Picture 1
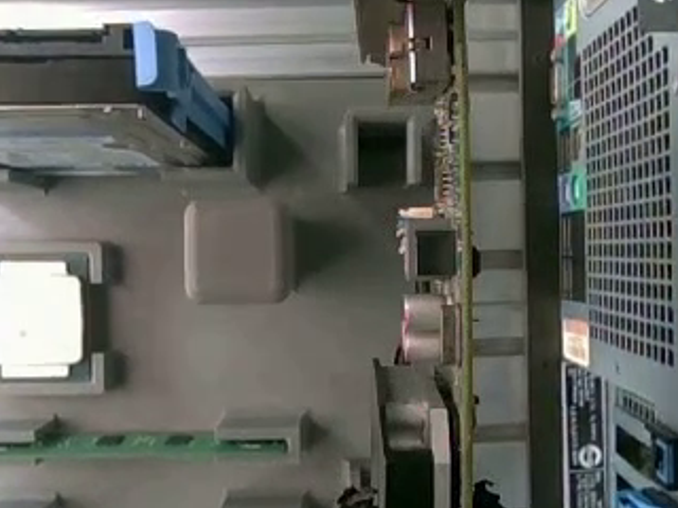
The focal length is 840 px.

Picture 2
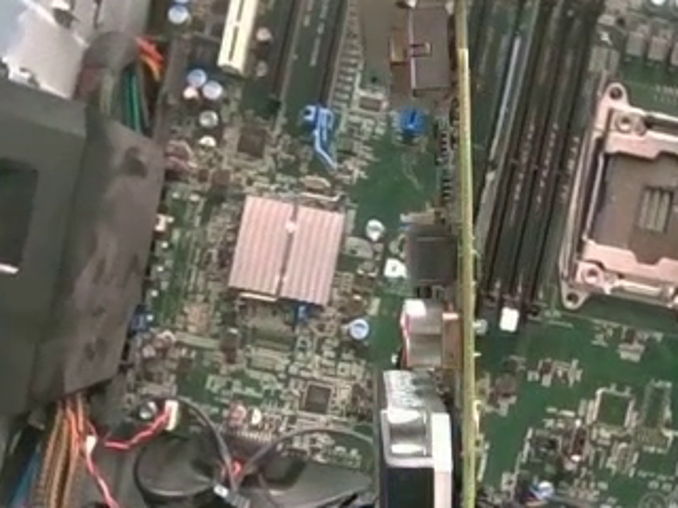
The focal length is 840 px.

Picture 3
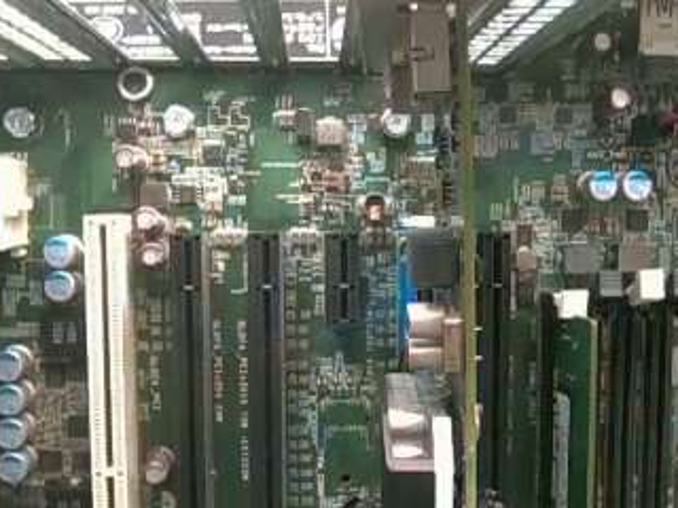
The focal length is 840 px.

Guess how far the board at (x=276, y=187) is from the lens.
9.0 in.

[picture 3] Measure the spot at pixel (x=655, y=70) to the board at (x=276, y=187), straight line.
4.3 in.

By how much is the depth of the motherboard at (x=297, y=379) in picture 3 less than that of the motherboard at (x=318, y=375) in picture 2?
5.6 in.

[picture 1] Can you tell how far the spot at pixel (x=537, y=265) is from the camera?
14.2 in.

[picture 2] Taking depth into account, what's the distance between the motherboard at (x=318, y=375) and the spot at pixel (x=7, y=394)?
5.9 in.

